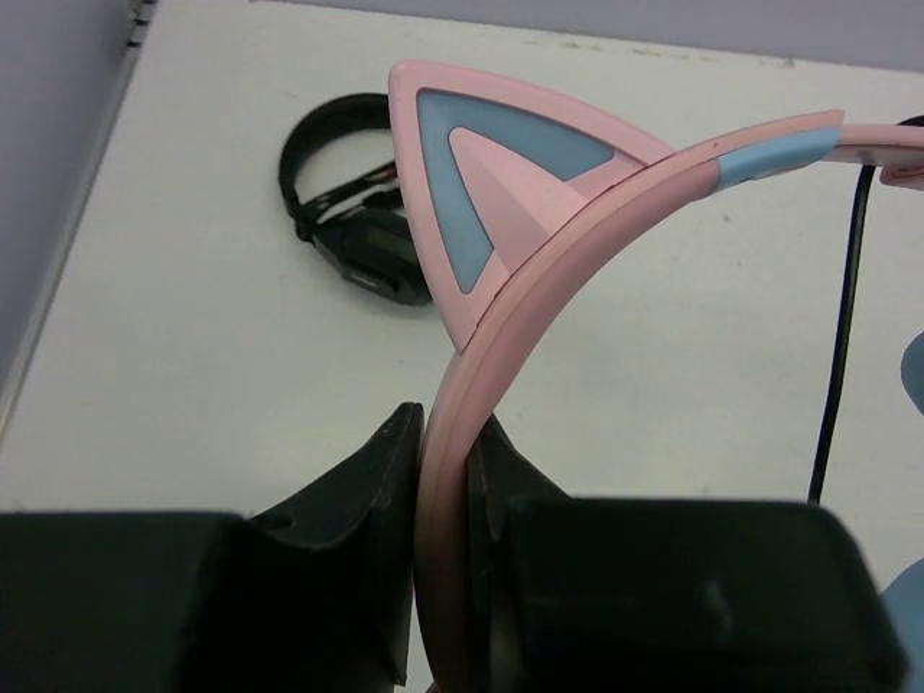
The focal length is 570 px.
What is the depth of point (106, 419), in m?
0.417
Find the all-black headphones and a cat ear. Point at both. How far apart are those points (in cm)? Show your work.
All-black headphones: at (364, 238), depth ≈ 41.0 cm
Cat ear: at (501, 158), depth ≈ 10.3 cm
Offset across the image ≈ 9.3 cm
Depth offset = 41.0 - 10.3 = 30.7 cm
Distance = sqrt(offset across the image^2 + depth offset^2) = sqrt(9.3^2 + 30.7^2) = 32.1 cm
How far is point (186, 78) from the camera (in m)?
0.529
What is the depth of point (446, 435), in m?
0.105
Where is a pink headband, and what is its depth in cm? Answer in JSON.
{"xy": [527, 184], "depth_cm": 10.2}
